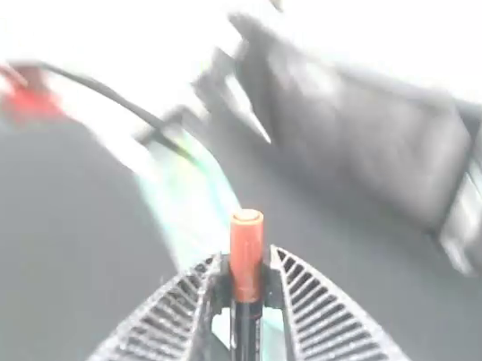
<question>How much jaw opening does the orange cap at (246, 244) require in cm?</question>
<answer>1.0 centimeters</answer>
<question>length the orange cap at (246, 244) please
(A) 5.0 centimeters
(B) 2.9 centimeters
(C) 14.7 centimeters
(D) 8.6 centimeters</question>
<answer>(B) 2.9 centimeters</answer>
